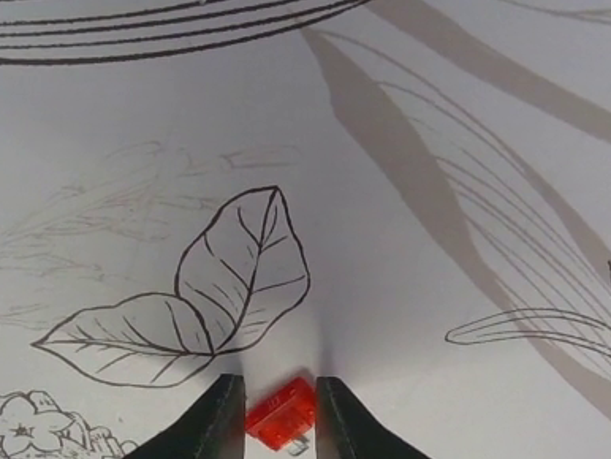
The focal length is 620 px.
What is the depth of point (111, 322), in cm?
14.1
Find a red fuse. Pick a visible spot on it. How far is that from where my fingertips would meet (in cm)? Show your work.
Where the fingertips would meet: at (256, 387), depth ≈ 15.0 cm
Red fuse: at (284, 417), depth ≈ 15.5 cm
Forward = object depth - fingertip depth = 15.5 - 15.0 = 0.5 cm
Right of the fingertips ≈ 0.7 cm
Down from the fingertips ≈ 0.8 cm
Total distance = √(forward² + right² + down²) = √(0.5² + 0.7² + 0.8²) = 1.2 cm
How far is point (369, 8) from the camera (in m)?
0.114
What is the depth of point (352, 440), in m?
0.099
